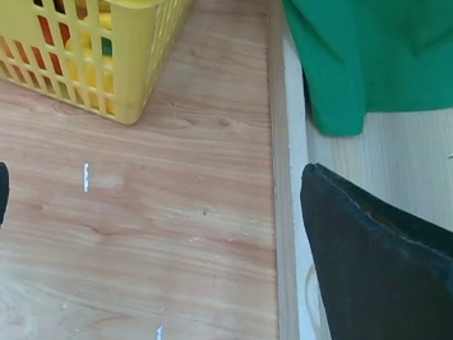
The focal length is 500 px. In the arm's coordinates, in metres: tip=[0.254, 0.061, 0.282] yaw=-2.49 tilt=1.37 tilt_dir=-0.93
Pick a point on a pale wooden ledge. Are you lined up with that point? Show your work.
Pale wooden ledge: at (433, 179)
Spot straight below the gripper: (144, 306)
Error right in the picture ≈ 0.258 m
Error up in the picture ≈ 0.108 m
Picture right, in the arm's axes = (cos(yaw), sin(yaw)) = (cos(-2.49), sin(-2.49)) = (-0.795, -0.606)
Picture up, in the arm's axes = (-sin(yaw), cos(yaw)) = (0.606, -0.795)
Move = error right × picture right + error up × picture up = 0.258 × (-0.795, -0.606) + 0.108 × (0.606, -0.795) = (-0.140, -0.242) m
Goal = tip + move = (0.254, 0.061) + (-0.140, -0.242) = (0.114, -0.181) m
Distance to move = √((-0.140)² + (-0.242)²) = 0.280 m
Lined up (within 0.02 m)? 0.280 ≥ 0.02, so no
